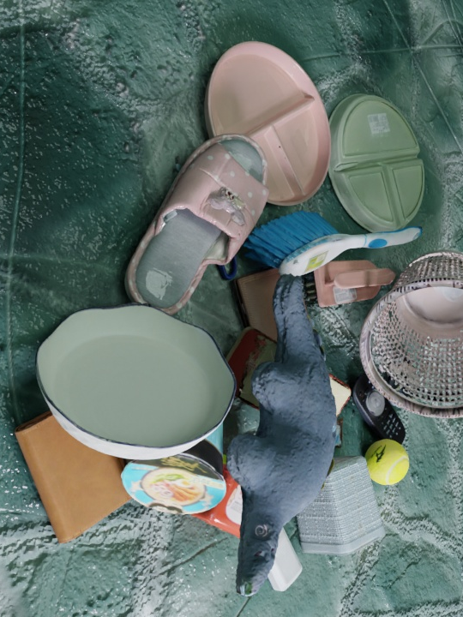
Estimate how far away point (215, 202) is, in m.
0.998
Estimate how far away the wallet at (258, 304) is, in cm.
105.1
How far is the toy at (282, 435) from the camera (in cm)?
88.9
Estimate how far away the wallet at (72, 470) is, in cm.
83.3
